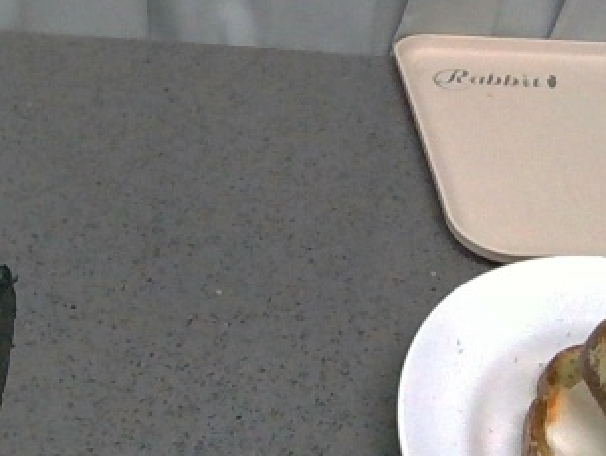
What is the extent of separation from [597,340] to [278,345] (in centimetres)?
14.8

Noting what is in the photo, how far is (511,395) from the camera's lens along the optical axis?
14.84 inches

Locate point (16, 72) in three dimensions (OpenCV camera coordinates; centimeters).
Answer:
(-21.9, -11.8, 58.4)

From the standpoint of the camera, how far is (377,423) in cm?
36.8

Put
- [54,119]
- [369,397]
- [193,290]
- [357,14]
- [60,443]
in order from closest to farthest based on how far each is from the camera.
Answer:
[60,443] → [369,397] → [193,290] → [54,119] → [357,14]

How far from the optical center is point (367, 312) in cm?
42.1

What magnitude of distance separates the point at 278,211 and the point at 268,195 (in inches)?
0.61

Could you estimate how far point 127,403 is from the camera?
0.360 metres

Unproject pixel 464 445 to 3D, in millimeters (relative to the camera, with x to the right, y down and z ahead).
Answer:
(67, 89, 342)

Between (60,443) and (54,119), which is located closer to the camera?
(60,443)

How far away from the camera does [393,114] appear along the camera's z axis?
0.583 meters

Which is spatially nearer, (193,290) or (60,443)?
(60,443)

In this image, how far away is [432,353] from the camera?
1.182ft

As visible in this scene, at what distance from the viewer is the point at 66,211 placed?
46.1 centimetres

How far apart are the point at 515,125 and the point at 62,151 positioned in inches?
12.71

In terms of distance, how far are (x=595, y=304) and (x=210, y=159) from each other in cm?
24.8

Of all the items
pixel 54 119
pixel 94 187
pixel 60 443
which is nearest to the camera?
pixel 60 443

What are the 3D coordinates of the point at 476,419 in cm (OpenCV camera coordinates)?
(7.5, 8.2, 35.7)

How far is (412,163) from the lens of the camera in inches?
21.00

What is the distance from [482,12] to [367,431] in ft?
1.329

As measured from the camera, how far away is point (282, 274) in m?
0.437

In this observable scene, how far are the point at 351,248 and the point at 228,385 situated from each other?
122 millimetres

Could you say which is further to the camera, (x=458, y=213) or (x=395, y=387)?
(x=458, y=213)
